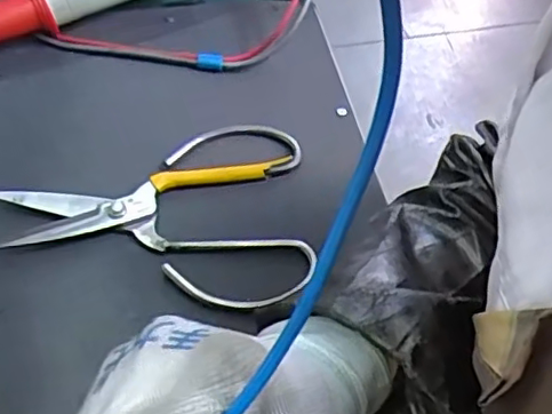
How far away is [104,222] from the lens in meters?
0.42

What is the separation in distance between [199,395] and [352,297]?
0.10 m

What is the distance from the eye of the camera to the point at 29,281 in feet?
1.31

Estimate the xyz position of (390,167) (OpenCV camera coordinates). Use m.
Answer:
(0.240, -0.083, 1.409)

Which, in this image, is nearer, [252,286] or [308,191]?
[252,286]

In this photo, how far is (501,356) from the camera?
0.730 feet

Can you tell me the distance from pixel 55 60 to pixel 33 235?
0.17 metres

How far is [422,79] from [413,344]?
4.841 ft

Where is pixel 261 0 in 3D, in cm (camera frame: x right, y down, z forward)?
(-1.2, -17.4, 57.6)

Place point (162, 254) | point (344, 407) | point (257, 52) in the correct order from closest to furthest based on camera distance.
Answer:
point (344, 407)
point (162, 254)
point (257, 52)

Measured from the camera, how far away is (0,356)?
1.227ft

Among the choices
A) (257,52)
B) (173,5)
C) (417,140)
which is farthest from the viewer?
(417,140)

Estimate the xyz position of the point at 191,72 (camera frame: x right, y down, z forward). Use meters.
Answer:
(-0.063, -0.102, 0.521)

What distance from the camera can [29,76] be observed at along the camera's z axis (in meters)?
0.53

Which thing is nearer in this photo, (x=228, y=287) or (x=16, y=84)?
(x=228, y=287)

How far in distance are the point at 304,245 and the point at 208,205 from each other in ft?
0.24

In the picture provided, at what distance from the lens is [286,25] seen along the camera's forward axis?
504 mm

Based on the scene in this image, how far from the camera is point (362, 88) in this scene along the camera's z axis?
1.69 metres

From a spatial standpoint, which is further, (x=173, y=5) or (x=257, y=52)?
(x=173, y=5)

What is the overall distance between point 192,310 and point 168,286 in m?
0.02

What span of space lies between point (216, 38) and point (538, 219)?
1.380 feet

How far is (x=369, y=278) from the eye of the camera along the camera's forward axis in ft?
0.94

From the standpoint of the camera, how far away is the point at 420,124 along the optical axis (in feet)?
5.05
